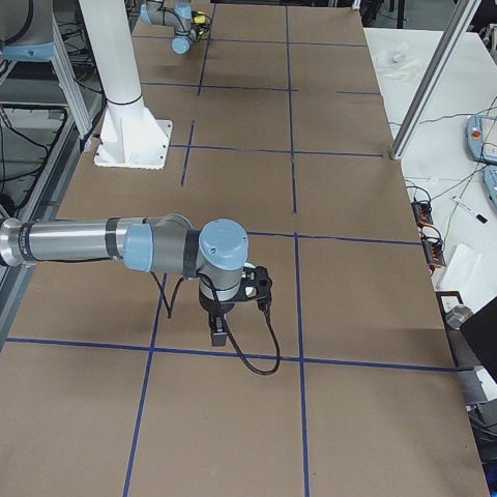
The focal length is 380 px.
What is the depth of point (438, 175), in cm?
153.1
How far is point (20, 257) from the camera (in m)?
0.727
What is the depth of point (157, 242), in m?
0.589
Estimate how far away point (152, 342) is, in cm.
103.5
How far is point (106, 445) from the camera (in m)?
0.893
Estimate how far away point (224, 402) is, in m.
0.949
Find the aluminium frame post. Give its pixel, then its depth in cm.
(462, 19), 101.6 cm
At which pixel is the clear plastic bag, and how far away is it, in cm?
(399, 64), 195.2 cm
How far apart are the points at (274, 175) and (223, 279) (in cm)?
86.4
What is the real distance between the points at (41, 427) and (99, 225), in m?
0.551
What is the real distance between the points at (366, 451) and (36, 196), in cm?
218.3
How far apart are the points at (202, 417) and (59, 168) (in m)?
2.147
